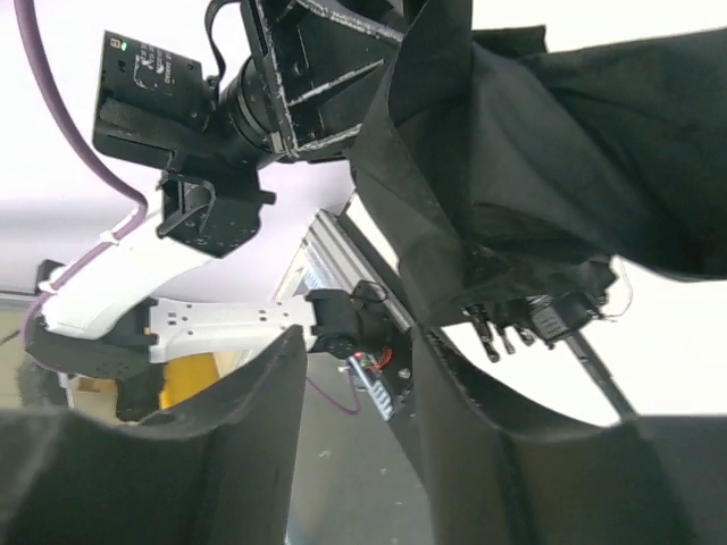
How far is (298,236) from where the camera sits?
903mm

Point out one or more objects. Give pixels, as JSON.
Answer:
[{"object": "canopy", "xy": [568, 148]}]

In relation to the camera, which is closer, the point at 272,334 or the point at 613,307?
the point at 613,307

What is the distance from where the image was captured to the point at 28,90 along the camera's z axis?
561mm

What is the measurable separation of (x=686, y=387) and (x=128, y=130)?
0.481 meters

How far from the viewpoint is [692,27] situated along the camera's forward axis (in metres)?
0.433

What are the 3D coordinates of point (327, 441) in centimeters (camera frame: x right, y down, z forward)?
(-6.3, 27.6, 75.2)

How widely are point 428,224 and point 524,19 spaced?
555 mm

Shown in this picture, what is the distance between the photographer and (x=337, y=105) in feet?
0.645

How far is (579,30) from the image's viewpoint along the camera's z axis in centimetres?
52.2

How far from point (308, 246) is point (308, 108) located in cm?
69.6

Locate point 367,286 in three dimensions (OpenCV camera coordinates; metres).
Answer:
(0.004, 0.013, 0.721)

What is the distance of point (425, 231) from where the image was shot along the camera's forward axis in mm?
178

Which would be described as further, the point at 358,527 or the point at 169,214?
the point at 358,527

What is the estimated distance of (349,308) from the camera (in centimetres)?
59.6

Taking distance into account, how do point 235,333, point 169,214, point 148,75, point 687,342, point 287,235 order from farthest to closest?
point 287,235
point 235,333
point 687,342
point 169,214
point 148,75

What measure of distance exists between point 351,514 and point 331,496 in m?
0.054

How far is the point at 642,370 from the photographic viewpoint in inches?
16.47
